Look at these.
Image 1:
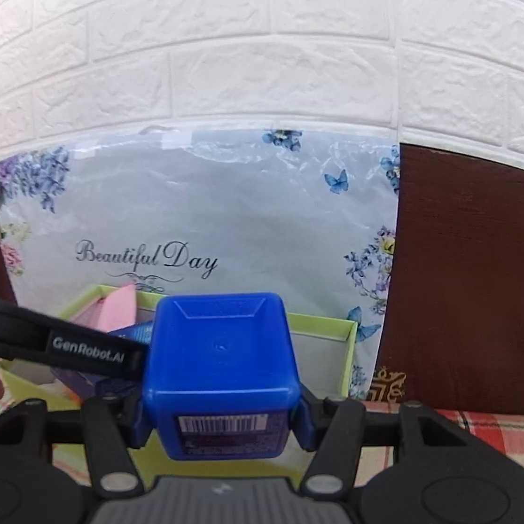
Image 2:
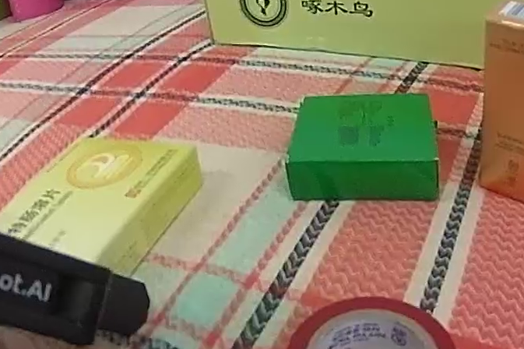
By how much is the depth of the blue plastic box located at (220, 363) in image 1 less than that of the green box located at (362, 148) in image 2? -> 0.117 m.
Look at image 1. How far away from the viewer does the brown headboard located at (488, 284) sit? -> About 0.231 m.
